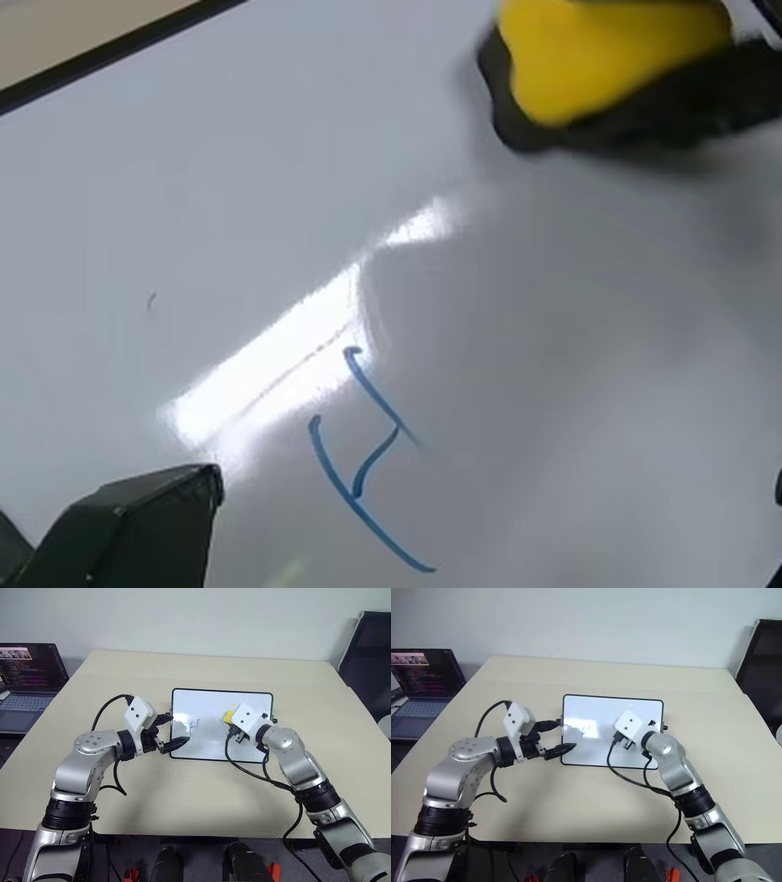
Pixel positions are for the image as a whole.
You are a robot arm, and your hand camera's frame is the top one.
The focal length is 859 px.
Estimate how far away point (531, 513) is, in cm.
18.9
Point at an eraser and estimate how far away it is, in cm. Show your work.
Position in the image: (607, 54)
Edges: (510, 58), (702, 58)
Apparent size = 702 − 510 = 192 px
Real size ≈ 4.7 cm
Depth = focal length × real size / apparent size = 859 × 4.7 / 192 = 21.0 cm
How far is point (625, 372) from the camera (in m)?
0.212
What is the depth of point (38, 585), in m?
0.068
